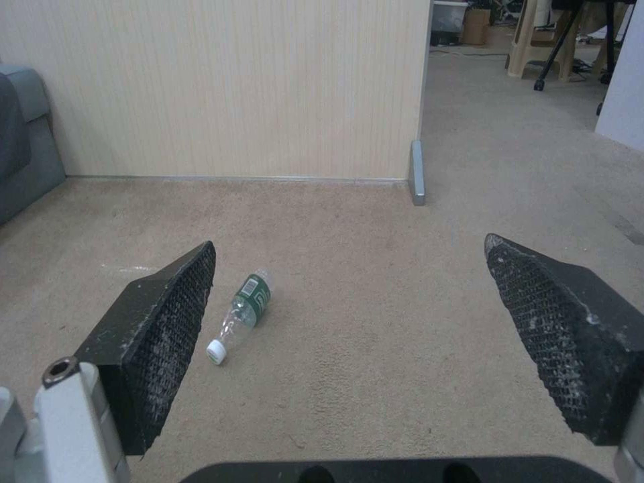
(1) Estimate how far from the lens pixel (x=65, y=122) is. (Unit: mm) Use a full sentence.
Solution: Along the camera's viewing axis, pixel (x=65, y=122) is 1095 mm out.
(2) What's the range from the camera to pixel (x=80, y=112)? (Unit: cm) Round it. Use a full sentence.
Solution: Seen from the camera, pixel (x=80, y=112) lies at a depth of 108 cm.
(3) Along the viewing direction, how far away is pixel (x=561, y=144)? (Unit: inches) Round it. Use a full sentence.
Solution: The range from the camera to pixel (x=561, y=144) is 50 in.
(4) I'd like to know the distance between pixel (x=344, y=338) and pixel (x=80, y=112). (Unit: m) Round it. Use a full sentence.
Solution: Measured in 3D, the distance from pixel (x=344, y=338) to pixel (x=80, y=112) is 1.08 m.
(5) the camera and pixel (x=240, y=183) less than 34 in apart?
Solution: No.
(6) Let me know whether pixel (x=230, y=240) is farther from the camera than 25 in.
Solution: Yes.
